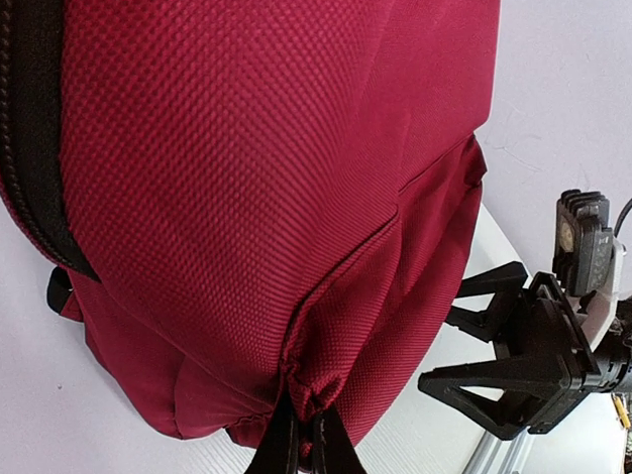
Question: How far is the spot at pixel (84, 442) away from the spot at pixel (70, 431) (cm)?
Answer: Approx. 1.4 cm.

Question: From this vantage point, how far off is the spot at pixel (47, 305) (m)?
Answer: Approx. 0.214 m.

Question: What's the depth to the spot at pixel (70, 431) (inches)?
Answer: Approx. 7.2 in.

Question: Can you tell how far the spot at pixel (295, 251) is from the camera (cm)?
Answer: Approx. 7.3 cm.

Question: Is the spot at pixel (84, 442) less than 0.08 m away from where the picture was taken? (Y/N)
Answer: N.

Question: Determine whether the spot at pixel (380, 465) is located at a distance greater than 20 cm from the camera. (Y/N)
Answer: Y.

